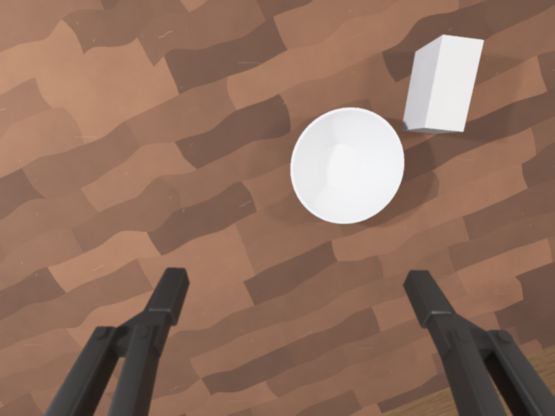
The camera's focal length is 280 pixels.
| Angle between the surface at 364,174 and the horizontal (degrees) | 38 degrees |
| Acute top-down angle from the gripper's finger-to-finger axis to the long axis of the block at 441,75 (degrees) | 85 degrees |
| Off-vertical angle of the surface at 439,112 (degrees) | 90 degrees |
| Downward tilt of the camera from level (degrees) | 77 degrees |
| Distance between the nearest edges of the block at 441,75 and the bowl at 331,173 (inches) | 0.7 inches |
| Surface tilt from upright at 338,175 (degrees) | 90 degrees |
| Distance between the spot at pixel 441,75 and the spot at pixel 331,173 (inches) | 4.8 inches |
